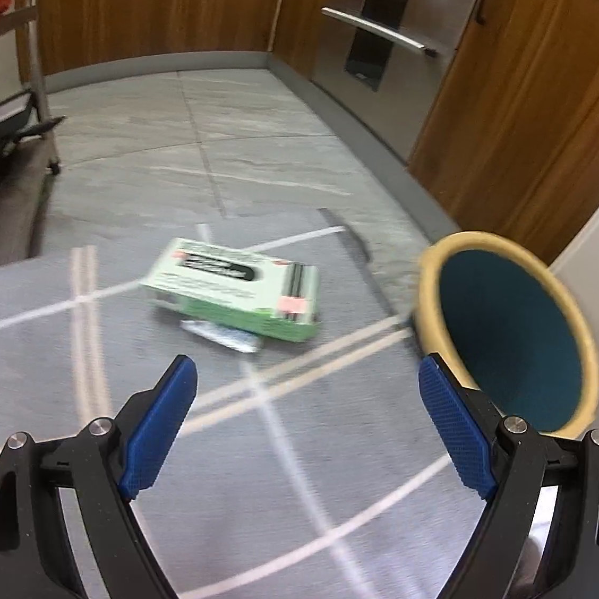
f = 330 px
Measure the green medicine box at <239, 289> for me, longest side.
Maybe 13.2 centimetres.
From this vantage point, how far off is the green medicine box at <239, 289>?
Around 24.2 centimetres.
